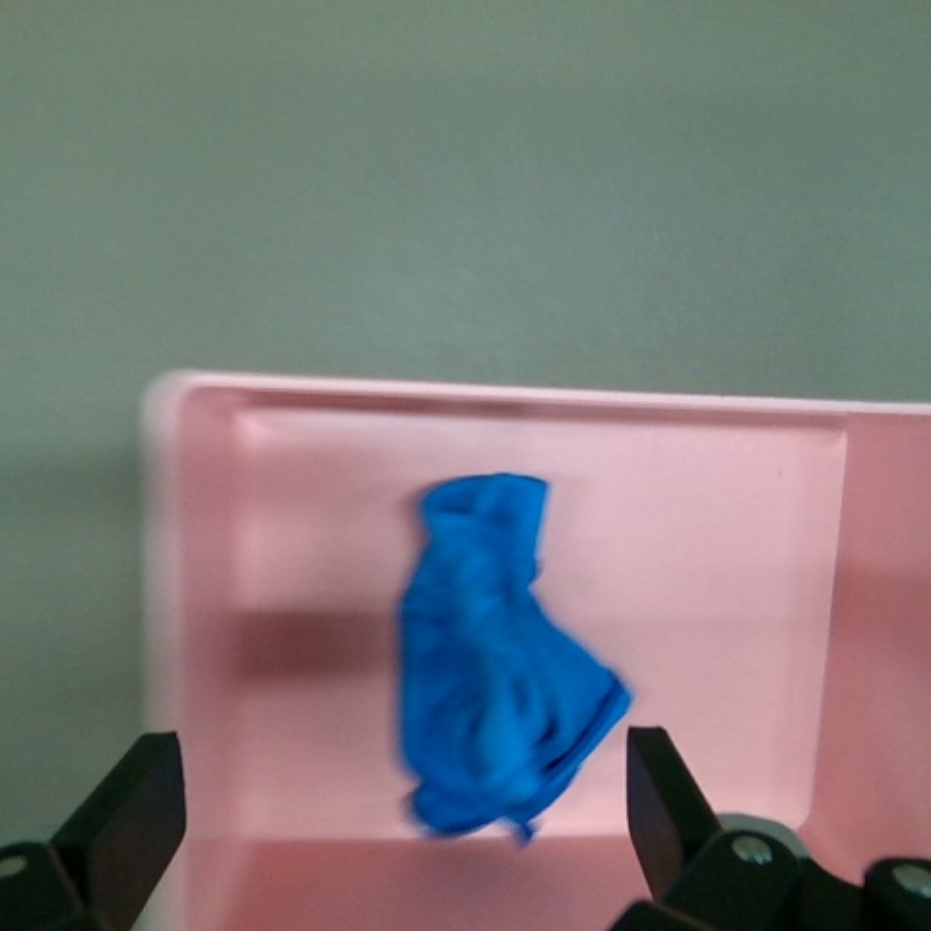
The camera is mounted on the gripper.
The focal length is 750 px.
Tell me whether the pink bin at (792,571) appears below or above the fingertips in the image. above
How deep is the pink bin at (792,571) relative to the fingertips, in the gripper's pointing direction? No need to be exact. 21 centimeters
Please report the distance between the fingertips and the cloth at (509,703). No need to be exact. 15 centimeters
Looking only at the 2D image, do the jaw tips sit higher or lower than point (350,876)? higher
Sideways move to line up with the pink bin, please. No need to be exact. 18 centimeters right
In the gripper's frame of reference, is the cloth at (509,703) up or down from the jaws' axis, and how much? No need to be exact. 5 centimeters down
